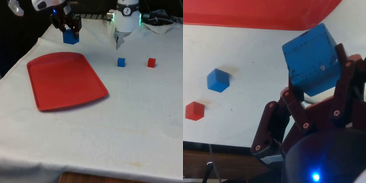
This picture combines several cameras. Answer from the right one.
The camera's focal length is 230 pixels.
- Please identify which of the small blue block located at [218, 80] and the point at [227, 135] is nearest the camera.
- The small blue block located at [218, 80] is closer to the camera.
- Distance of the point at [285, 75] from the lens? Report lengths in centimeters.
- 47.1 centimeters from the camera.
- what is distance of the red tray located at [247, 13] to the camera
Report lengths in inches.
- I'd estimate 12.9 inches.
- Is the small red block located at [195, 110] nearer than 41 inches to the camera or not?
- yep
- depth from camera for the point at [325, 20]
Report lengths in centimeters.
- 36.0 centimeters.
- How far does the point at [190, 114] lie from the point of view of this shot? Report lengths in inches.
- It's roughly 20.0 inches from the lens.
